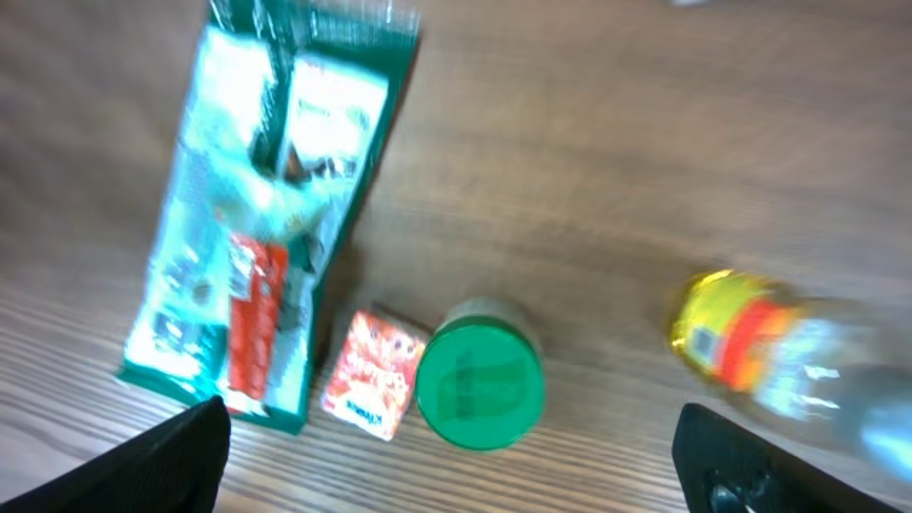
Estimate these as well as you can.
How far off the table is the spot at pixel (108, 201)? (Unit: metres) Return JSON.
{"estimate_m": 0.000}
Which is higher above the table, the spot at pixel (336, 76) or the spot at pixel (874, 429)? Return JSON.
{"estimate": "spot at pixel (874, 429)"}
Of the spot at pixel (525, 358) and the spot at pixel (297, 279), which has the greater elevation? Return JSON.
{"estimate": "spot at pixel (525, 358)"}
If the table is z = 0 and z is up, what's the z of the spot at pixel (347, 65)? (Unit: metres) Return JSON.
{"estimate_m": 0.016}
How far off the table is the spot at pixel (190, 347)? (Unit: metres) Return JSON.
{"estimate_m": 0.016}
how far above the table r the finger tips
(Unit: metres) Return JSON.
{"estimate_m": 0.216}
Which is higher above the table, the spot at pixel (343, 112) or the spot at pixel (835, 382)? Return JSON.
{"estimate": "spot at pixel (835, 382)"}
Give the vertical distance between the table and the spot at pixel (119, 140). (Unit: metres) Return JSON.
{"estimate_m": 0.000}
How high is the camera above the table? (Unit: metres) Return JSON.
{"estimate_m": 0.306}
